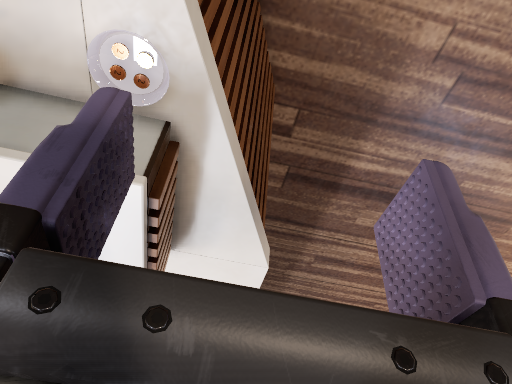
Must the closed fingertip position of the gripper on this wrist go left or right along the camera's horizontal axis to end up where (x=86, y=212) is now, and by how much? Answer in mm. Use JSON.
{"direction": "left", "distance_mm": 47}

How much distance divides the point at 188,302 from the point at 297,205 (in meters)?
2.041

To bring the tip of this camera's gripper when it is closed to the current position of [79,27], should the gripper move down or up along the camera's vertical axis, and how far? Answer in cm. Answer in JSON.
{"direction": "up", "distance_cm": 22.2}

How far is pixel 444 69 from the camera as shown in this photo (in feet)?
4.789

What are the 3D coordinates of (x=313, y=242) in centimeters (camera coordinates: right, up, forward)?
(36.1, -31.7, 232.2)

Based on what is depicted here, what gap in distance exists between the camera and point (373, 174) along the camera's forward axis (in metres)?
1.880

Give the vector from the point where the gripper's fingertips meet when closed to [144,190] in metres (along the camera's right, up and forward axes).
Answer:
(-0.161, -0.006, 0.388)

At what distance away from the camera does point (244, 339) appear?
61 mm

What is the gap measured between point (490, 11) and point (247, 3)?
0.887 metres

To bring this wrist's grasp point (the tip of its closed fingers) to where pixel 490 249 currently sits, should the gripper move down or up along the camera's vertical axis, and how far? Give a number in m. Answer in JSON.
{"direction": "down", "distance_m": 0.024}

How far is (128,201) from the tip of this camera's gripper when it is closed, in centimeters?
44.4

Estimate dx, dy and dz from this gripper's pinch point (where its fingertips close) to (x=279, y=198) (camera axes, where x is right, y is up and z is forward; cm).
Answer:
(12.6, -4.5, 192.8)

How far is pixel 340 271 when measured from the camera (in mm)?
2532

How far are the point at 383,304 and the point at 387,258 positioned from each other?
2.949 m

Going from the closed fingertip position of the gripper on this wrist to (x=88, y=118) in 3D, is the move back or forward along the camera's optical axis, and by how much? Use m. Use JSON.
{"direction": "back", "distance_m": 0.032}

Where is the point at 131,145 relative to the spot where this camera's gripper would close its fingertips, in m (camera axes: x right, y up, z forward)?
(-0.047, 0.007, -0.006)

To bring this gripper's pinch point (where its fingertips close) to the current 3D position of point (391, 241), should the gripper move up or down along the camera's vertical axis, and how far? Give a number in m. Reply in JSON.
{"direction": "down", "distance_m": 0.026}

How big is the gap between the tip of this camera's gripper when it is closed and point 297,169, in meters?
1.779

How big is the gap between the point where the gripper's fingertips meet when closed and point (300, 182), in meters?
1.843

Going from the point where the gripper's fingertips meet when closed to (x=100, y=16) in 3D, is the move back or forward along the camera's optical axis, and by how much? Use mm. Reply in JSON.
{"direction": "forward", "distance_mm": 374}
